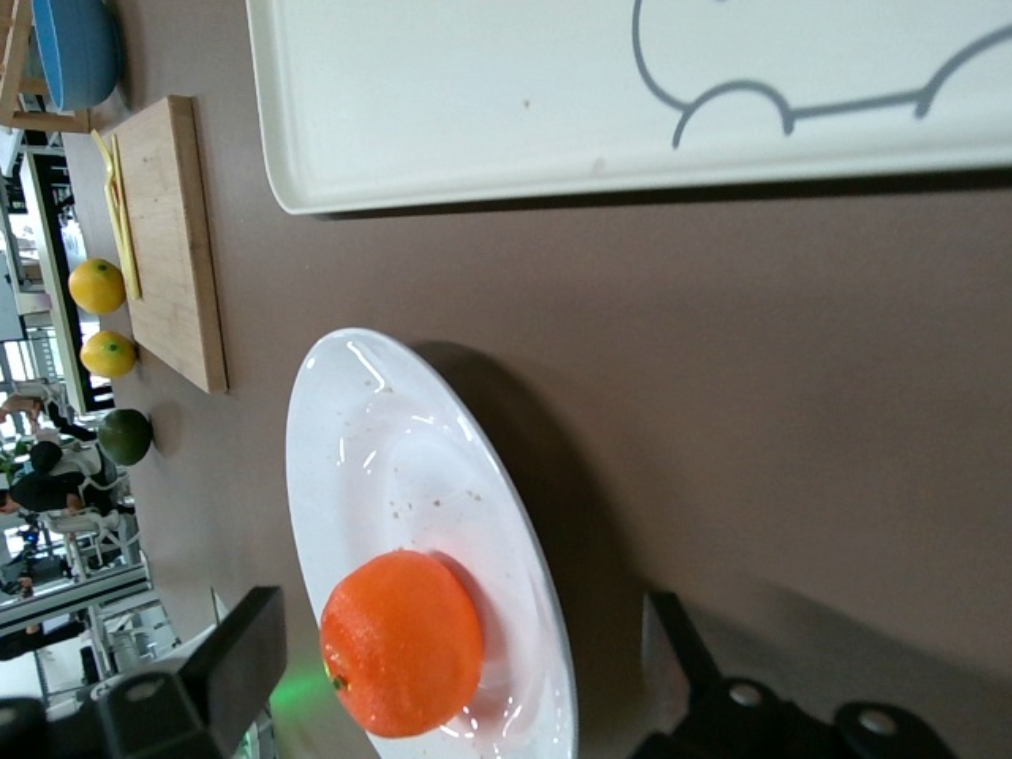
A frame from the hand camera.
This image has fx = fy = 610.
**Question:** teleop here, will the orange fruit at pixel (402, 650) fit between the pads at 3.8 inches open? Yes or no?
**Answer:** yes

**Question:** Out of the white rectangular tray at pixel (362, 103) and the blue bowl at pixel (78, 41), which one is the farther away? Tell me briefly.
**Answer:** Farther: the blue bowl

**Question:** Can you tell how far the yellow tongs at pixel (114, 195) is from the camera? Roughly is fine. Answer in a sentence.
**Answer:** That's 26 inches.

